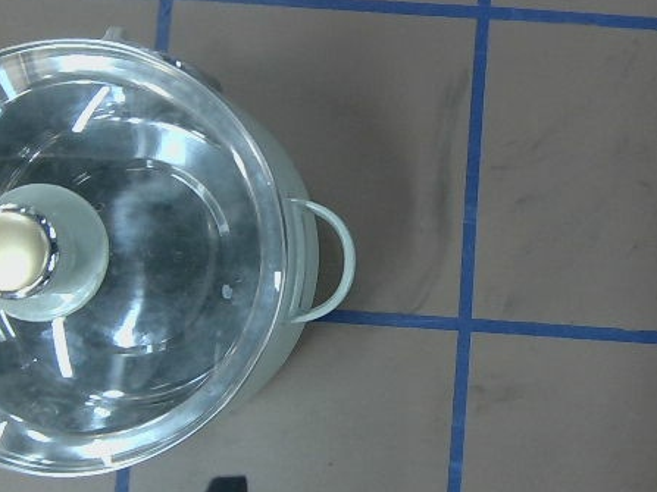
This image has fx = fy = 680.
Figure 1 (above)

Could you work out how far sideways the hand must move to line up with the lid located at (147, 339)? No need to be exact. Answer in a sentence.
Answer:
The lateral offset of the lid located at (147, 339) from the gripper fingertips is 16 cm to the left.
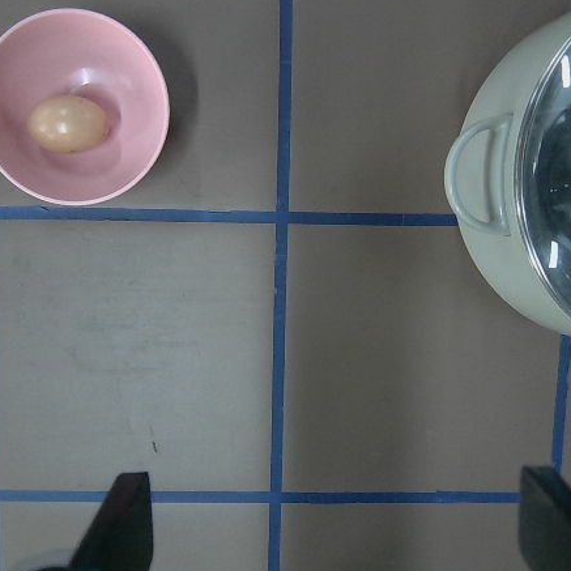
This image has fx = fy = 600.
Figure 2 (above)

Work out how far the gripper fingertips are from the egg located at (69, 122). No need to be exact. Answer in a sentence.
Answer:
The egg located at (69, 122) lies roughly 36 cm from the fingertips.
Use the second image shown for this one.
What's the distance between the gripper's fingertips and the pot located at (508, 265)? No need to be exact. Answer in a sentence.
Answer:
The pot located at (508, 265) lies roughly 28 cm from the fingertips.
